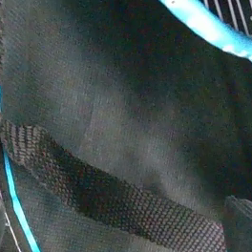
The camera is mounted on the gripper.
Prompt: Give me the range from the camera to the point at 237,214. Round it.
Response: 13cm

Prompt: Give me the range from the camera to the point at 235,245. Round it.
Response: 13cm

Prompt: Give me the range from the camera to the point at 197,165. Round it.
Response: 21cm

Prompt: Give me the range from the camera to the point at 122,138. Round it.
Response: 19cm

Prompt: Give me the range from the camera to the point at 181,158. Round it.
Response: 21cm

